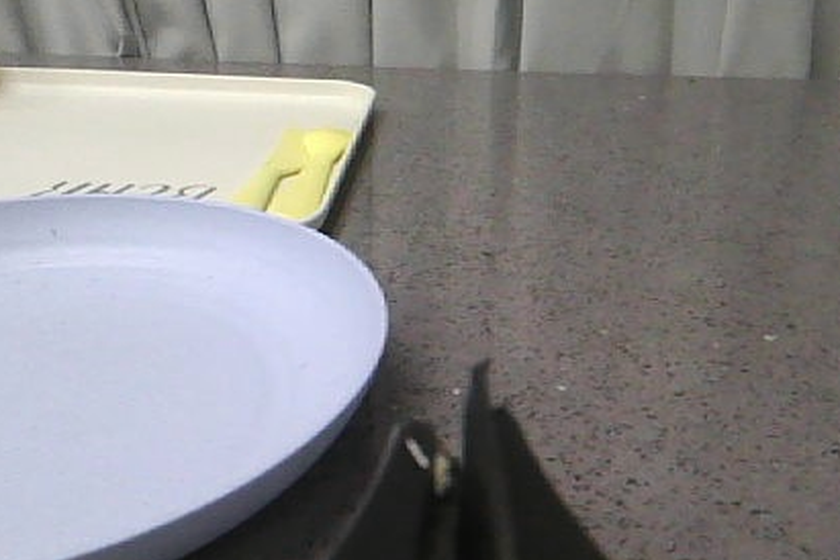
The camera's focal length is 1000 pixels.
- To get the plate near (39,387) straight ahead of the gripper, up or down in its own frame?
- Shift down.
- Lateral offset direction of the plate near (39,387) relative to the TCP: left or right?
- From what I can see, left.
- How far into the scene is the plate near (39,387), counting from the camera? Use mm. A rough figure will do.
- The camera is 319mm from the plate near (39,387).
